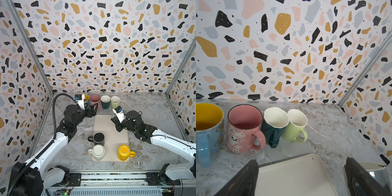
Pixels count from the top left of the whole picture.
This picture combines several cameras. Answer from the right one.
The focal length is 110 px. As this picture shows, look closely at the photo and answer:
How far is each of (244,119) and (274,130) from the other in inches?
3.88

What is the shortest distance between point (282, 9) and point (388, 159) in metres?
0.896

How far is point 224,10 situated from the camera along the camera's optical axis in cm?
33.9

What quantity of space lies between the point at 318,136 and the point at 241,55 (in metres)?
0.458

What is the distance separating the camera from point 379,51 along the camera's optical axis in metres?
0.669

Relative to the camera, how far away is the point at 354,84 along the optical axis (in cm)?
79.3

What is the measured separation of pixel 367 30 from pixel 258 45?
0.549 meters

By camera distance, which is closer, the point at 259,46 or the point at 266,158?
the point at 266,158

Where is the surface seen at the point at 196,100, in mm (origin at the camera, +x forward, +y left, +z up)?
(444, 364, -11)

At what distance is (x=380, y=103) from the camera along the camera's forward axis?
2.180ft

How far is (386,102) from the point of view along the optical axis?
63.6 centimetres

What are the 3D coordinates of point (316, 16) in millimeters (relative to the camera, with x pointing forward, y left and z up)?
(436, -89, 294)

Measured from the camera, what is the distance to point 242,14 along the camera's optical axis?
1.176 ft

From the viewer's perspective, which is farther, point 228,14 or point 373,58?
point 373,58

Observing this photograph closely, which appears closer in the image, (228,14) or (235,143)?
(235,143)

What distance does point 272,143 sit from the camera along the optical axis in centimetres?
31.9

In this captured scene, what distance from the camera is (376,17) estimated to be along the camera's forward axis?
21.03 inches

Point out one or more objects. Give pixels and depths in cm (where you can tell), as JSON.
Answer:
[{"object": "blue mug", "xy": [200, 129]}, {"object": "grey mug", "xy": [375, 171], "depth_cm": 17.0}]
